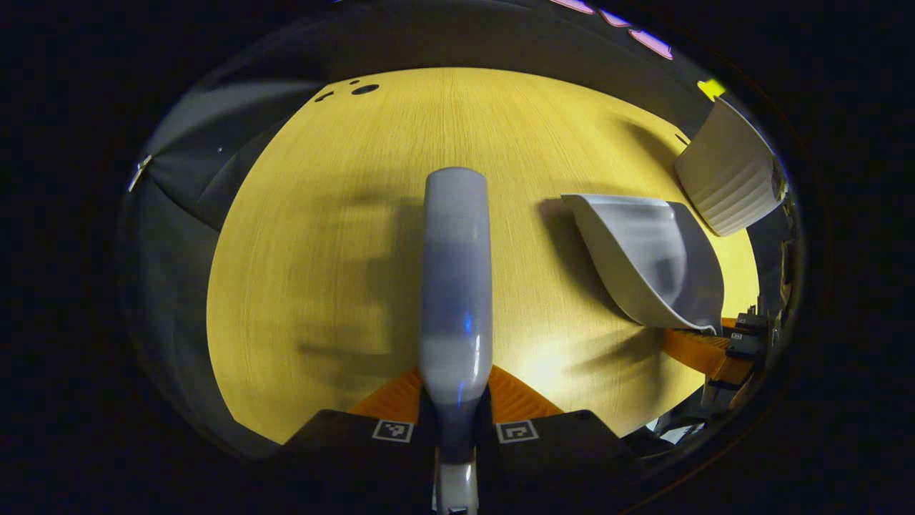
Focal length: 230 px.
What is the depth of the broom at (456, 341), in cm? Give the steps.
True size: about 3.2 cm
Edges: (419, 341), (492, 341)
Apparent size = 492 - 419 = 73 px
Distance from the camera = focal length * true size / apparent size = 230 * 3.2 / 73 = 10.1 cm
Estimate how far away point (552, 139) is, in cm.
22.6
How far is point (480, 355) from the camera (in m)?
0.09
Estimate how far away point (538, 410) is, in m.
0.07
